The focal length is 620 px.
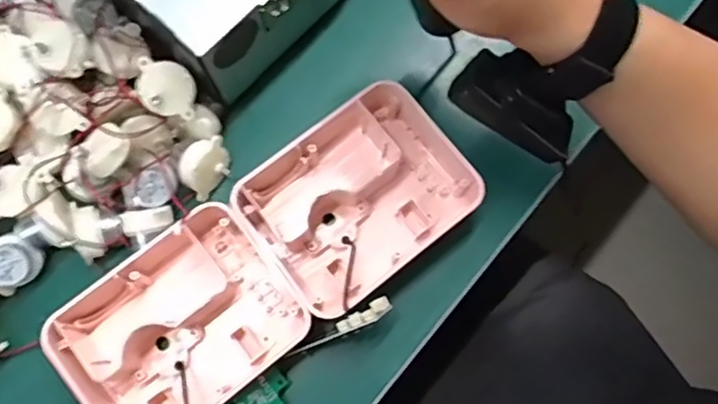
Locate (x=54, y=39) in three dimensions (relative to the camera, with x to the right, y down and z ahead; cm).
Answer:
(-17.9, -9.5, 36.4)

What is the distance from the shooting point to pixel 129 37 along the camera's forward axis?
0.380 metres

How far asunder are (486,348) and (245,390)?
23.5 centimetres

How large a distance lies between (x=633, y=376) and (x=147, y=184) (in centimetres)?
39.6

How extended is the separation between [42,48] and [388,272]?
0.244m

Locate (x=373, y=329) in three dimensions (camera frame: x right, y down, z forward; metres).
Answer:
(0.009, 0.082, 0.396)

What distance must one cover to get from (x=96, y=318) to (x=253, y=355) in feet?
0.330

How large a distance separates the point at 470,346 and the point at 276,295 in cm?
20.9

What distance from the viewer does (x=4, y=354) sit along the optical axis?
380 mm

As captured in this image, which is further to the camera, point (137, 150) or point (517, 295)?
point (517, 295)

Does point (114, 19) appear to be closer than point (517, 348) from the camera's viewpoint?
Yes

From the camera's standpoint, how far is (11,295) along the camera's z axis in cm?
38.5

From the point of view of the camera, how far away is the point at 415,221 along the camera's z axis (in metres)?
0.397

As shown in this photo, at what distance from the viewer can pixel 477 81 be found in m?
0.326

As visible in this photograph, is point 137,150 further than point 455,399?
No

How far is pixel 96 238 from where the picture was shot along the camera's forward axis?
1.228 ft

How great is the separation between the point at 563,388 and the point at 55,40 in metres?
0.435

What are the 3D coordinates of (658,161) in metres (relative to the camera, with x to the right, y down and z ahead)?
(0.157, -0.021, 0.325)

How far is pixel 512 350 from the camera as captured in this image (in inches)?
20.26

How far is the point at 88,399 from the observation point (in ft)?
1.116

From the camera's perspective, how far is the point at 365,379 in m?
0.389
